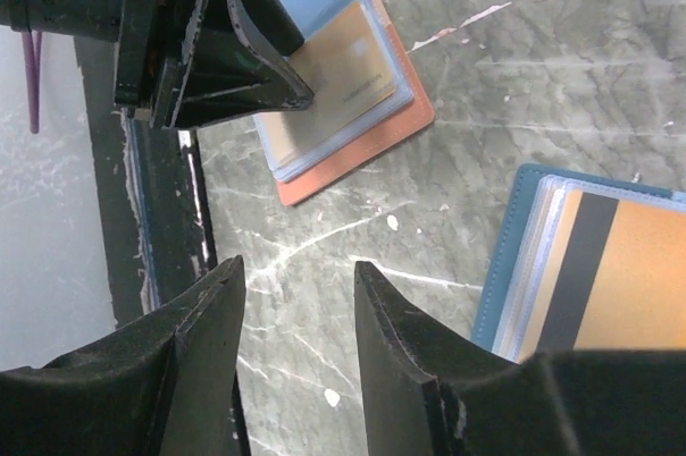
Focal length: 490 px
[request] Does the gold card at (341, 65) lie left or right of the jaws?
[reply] Right.
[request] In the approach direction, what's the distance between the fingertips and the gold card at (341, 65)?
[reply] Still 5.9 in.
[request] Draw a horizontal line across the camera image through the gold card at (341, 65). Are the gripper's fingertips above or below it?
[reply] In the camera image, the gripper's fingertips are below the gold card at (341, 65).
